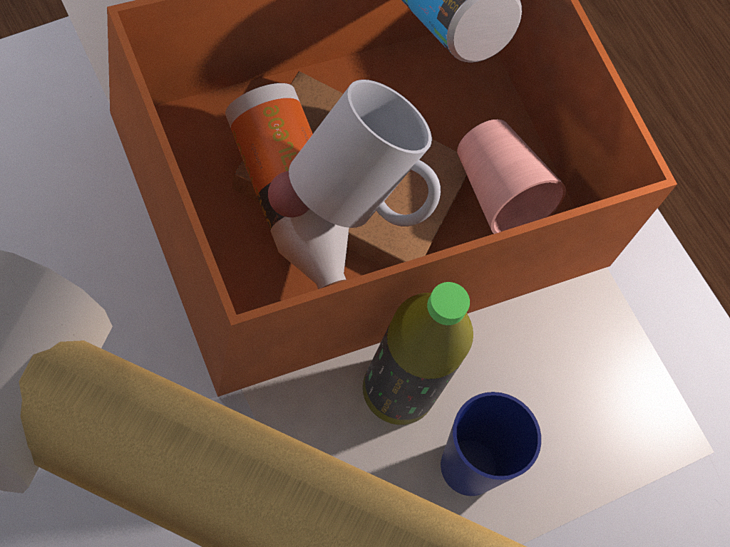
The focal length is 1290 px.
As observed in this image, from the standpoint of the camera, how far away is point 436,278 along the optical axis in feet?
3.50

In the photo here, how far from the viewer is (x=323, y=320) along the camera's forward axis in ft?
3.45

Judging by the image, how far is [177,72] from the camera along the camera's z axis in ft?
3.92

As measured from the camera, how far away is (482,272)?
3.621 ft

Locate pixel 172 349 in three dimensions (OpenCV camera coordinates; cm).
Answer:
(-16.9, 6.7, 114.0)

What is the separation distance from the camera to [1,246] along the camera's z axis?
115.3 cm

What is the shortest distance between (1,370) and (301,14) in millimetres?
628

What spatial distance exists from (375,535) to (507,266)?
1.740ft

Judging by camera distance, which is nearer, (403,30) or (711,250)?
(403,30)

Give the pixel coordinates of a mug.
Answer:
(362,161)

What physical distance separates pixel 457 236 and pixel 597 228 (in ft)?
0.52

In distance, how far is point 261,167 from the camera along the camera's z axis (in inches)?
44.70

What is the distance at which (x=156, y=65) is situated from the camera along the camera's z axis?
3.838ft

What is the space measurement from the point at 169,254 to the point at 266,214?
9.3 centimetres

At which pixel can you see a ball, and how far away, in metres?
[285,197], 1.083 metres

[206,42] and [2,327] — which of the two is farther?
[206,42]

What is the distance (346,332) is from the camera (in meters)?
1.10

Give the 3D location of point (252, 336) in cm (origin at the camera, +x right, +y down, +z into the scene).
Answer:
(-8.9, 5.0, 101.8)

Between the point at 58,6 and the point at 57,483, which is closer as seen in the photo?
the point at 57,483
